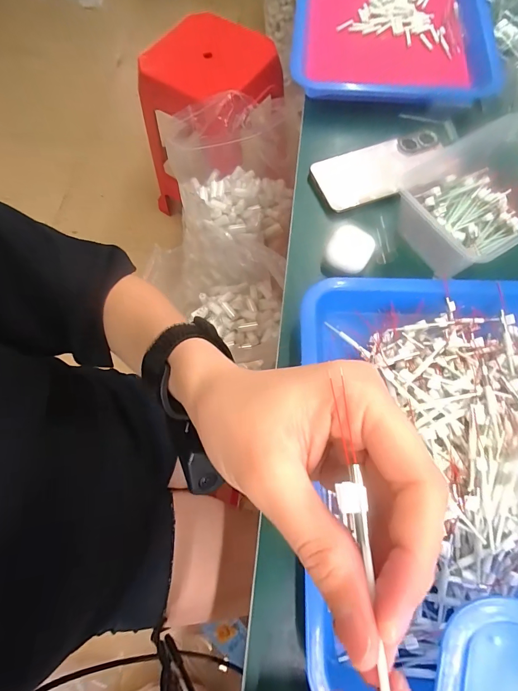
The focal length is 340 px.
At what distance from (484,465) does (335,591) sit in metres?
0.190

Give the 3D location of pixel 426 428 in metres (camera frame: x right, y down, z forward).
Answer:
(0.126, 0.063, 0.260)

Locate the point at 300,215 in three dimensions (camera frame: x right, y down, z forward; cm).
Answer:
(9.1, -28.7, 76.1)

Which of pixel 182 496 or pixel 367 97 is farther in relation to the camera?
pixel 182 496

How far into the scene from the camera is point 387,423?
113 mm

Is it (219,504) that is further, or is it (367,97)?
(219,504)

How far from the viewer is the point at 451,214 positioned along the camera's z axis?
364 mm

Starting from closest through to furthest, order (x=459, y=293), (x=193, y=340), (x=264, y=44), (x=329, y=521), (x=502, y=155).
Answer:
(x=329, y=521) < (x=193, y=340) < (x=459, y=293) < (x=502, y=155) < (x=264, y=44)

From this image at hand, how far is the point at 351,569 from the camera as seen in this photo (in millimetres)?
100

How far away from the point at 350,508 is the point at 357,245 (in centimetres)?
30.1

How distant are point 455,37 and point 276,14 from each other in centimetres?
119.5

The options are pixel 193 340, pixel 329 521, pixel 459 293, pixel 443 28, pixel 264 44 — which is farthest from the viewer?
pixel 264 44

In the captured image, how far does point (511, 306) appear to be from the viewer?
13.10 inches

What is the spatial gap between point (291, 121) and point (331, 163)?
37.7 cm

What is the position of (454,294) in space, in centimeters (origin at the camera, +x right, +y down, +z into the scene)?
(18.5, -4.8, 32.6)

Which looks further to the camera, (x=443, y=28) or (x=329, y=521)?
(x=443, y=28)

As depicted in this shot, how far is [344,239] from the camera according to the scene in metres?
0.359

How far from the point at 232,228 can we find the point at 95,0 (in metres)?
1.612

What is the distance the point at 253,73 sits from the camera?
850mm

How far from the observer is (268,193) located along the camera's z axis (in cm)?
87.9

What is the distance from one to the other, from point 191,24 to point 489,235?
0.971 m

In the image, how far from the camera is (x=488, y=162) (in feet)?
1.217

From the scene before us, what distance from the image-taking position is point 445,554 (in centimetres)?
23.5
